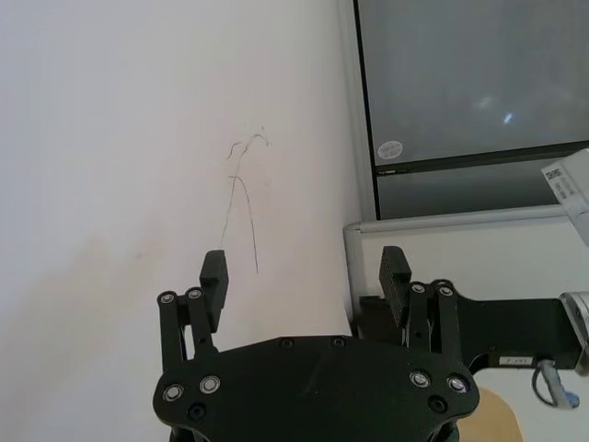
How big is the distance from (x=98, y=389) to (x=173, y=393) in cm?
11.3

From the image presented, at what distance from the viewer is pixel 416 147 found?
1.25m

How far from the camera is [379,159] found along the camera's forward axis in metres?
1.28

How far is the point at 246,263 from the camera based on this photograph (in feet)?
1.21

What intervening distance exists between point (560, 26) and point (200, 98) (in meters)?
1.28

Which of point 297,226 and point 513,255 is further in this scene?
point 513,255

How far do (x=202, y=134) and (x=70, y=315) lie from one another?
0.17 metres

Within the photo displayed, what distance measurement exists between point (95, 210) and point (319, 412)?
15.9cm

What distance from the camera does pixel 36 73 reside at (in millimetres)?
164

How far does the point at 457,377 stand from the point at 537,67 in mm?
1344

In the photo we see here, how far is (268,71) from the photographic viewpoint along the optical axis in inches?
17.99

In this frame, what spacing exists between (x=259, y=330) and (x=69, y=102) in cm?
28.3

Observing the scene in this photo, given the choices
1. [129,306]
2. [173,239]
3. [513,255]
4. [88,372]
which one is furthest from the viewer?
[513,255]

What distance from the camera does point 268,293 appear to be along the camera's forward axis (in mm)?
421

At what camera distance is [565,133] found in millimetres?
1167

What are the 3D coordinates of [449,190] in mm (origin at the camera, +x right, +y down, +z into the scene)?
(555, -115, 1284)

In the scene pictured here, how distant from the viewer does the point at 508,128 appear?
1188 millimetres

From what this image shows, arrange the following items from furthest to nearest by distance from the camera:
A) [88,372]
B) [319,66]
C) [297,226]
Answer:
[319,66]
[297,226]
[88,372]

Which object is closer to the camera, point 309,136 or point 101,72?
point 101,72

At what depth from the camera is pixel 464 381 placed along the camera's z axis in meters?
0.11

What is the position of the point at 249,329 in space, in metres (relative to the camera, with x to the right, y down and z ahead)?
(-0.044, 0.108, 0.368)

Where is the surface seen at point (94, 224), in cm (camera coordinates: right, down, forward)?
(-10.7, 0.1, 19.4)

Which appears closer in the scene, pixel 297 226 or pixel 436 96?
pixel 297 226
